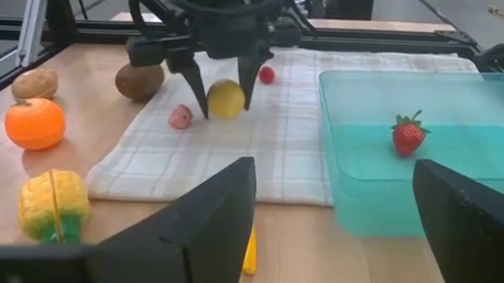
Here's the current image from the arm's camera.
Question: Rotate the picture so its right edge becomes the top. Is the teal tupperware now above or below the strawberry seen at (x=407, y=131)?
Answer: above

Question: Sorting the strawberry seen at (x=407, y=131) and the teal tupperware by pixel x in ascending order, which comes first, the strawberry seen at (x=407, y=131) or the teal tupperware?
Answer: the strawberry

